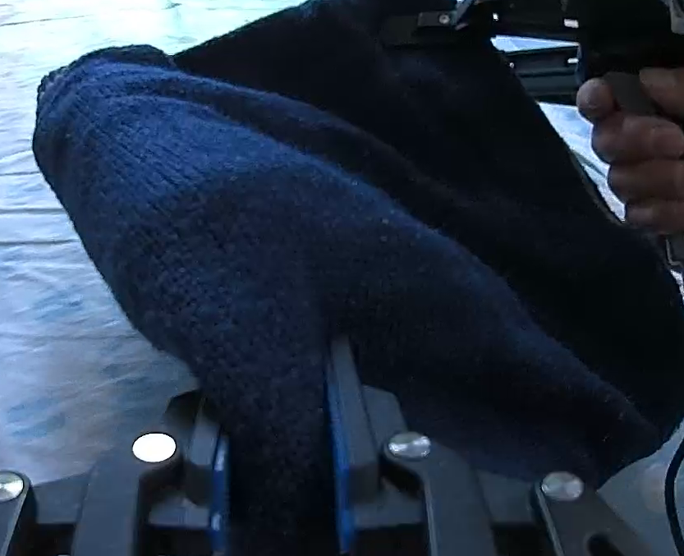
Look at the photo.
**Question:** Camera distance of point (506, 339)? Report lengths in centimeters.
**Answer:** Roughly 13.2 centimeters.

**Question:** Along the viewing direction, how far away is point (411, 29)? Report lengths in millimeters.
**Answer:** Roughly 180 millimeters.

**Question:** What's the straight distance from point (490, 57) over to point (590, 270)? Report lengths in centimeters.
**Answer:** Roughly 8.8 centimeters.

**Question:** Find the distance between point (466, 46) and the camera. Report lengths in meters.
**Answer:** Roughly 0.175 meters.

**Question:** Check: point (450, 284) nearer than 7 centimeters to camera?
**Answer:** Nope.

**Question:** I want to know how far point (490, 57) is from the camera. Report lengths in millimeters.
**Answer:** Roughly 175 millimeters.

